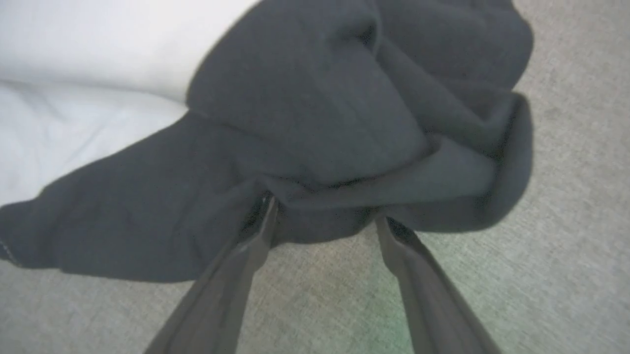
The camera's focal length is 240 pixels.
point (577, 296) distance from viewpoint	9 cm
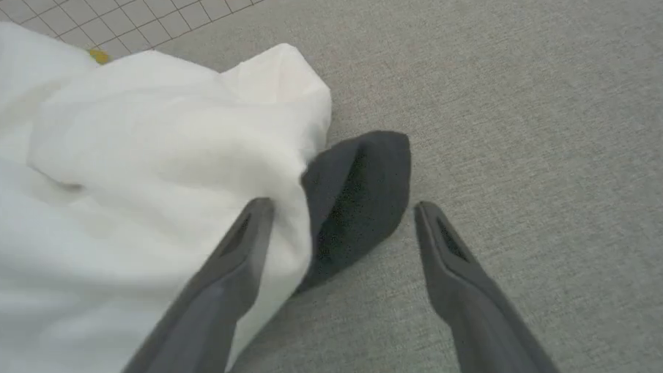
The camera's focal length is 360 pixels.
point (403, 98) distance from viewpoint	20 cm
